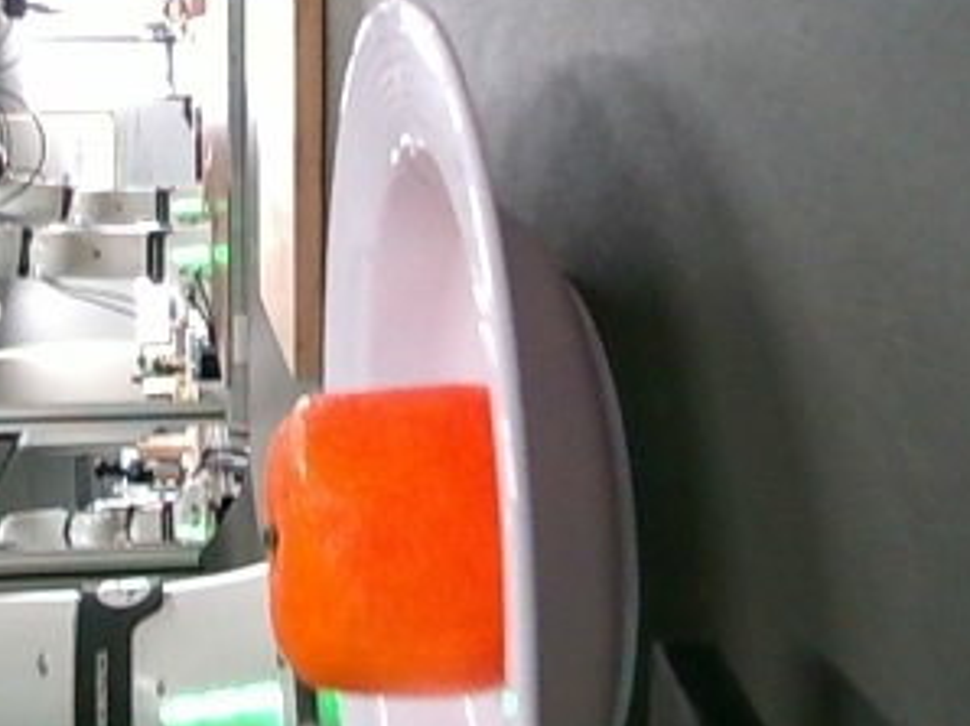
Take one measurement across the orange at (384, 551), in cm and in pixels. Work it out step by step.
Physical span ≈ 5.8 cm
Edges: (379, 391), (390, 690)
Span in pixels = sqrt((390 - 379)^2 + (690 - 391)^2) = 299 px
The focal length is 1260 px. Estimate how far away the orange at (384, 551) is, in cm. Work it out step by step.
Depth = focal length * physical span / span in pixels = 1260 * 5.8 / 299 = 24.4 cm
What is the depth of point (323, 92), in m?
0.685
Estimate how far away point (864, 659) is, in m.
0.147
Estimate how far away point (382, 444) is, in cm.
24.6
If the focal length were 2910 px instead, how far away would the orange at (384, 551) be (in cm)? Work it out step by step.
Depth = focal length * physical span / span in pixels = 2910 * 5.8 / 299 = 56.4 cm
